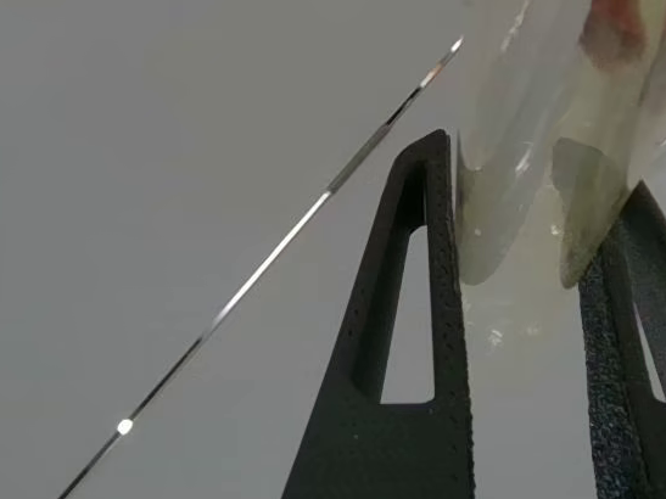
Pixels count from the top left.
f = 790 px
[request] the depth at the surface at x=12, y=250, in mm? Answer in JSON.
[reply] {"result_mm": 423}
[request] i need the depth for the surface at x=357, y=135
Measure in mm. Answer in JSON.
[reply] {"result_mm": 407}
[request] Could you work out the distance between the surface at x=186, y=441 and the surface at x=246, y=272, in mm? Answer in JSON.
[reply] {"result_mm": 98}
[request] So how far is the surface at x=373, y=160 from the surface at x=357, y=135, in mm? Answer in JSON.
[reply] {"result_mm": 15}
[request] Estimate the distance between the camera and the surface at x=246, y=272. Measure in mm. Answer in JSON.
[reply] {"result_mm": 423}
